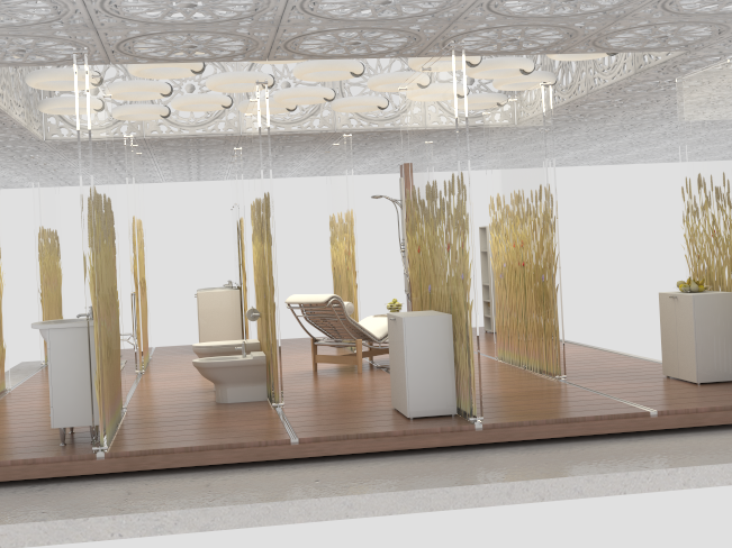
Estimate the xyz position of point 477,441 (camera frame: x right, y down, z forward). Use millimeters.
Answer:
(744, 1125, 6733)

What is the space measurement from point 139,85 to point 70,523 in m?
5.91

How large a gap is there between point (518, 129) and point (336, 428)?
380 centimetres

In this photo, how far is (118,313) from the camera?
25.5 feet

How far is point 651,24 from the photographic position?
745cm

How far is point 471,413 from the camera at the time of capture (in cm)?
681

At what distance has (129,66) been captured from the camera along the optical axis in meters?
9.19

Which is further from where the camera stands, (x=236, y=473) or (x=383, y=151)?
(x=383, y=151)

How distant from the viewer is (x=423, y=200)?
25.7ft

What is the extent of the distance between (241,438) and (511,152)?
4323mm

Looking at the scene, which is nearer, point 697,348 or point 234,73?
point 697,348

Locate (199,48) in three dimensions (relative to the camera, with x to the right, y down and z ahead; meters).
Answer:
(-1.25, -1.69, 7.43)

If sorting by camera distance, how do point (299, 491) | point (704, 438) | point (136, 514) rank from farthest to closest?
1. point (704, 438)
2. point (299, 491)
3. point (136, 514)

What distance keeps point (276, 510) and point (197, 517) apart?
1.43 ft

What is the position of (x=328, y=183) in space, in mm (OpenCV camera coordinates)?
(-496, -1207, 13256)

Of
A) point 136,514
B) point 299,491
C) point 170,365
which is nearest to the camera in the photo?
point 136,514

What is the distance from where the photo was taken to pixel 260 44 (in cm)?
738

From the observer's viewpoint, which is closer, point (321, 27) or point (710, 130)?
point (321, 27)

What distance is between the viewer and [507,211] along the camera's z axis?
9.81 metres

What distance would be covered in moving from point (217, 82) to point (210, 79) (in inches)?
4.1

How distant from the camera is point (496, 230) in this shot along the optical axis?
33.5 ft

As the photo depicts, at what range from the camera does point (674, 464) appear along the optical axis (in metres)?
6.07

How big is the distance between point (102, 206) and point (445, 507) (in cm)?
313
